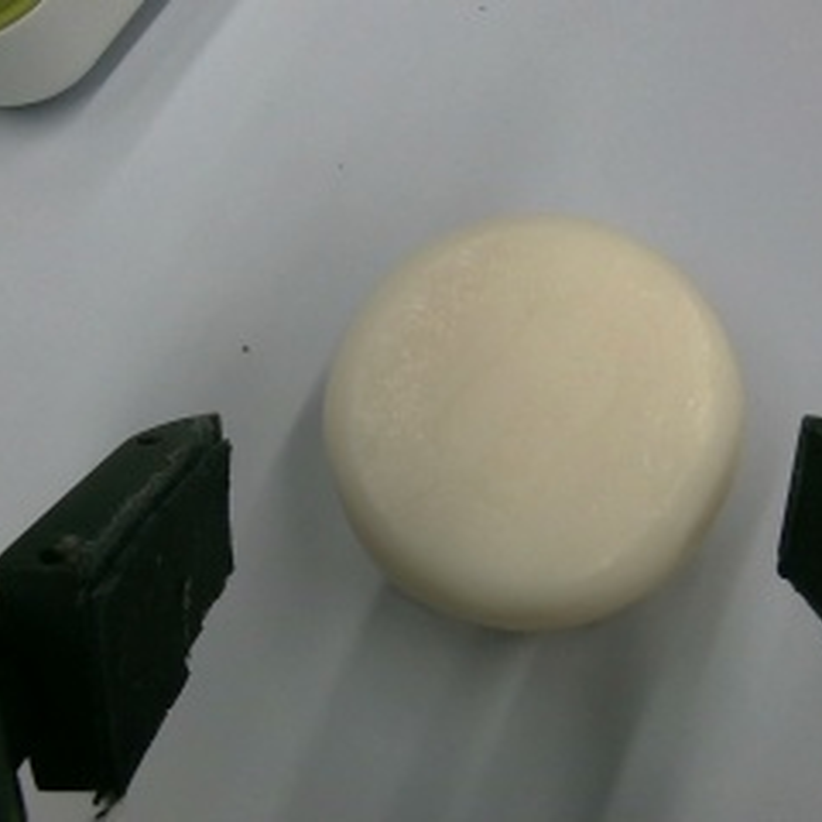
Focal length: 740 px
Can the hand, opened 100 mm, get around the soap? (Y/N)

Y

